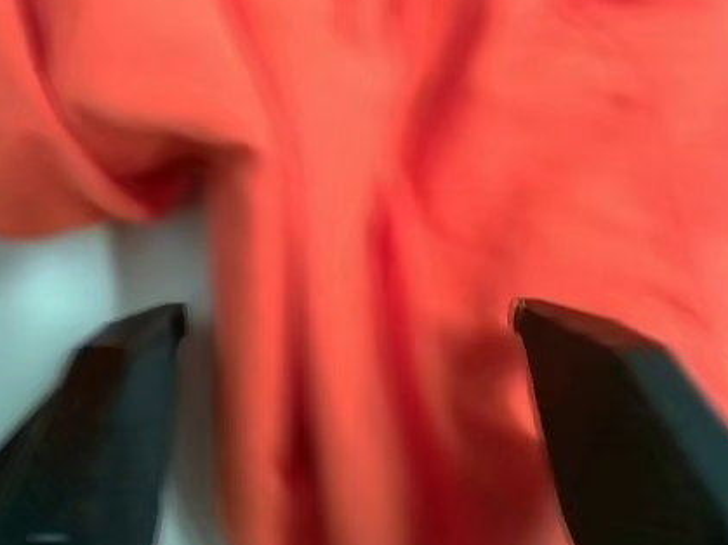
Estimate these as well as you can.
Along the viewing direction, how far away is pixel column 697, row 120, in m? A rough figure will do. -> Approximately 0.12m.
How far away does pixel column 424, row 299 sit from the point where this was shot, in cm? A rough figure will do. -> It's 10cm away.
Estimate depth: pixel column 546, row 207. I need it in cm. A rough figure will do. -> I'd estimate 11cm.
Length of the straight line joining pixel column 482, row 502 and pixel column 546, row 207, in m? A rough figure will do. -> They're about 0.05m apart.
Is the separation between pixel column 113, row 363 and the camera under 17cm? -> Yep.
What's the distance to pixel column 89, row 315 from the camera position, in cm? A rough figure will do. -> I'd estimate 9cm.
